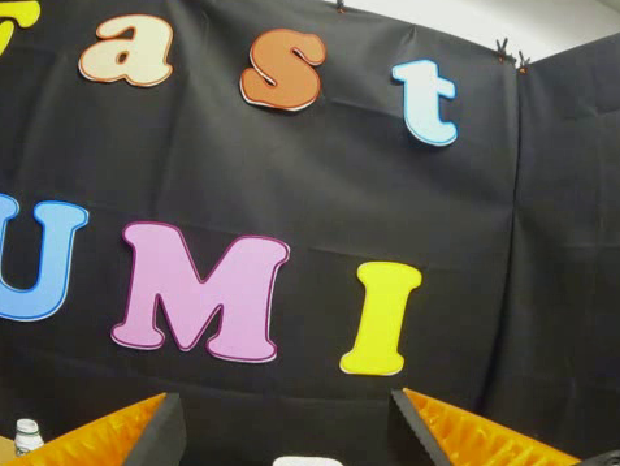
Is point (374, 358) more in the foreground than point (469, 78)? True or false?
True.

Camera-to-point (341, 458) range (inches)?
Depth: 35.1 inches.

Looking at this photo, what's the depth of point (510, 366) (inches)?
Estimated at 37.8 inches.

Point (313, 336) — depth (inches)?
36.5 inches, roughly.

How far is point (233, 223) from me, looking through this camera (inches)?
It's 36.9 inches away.

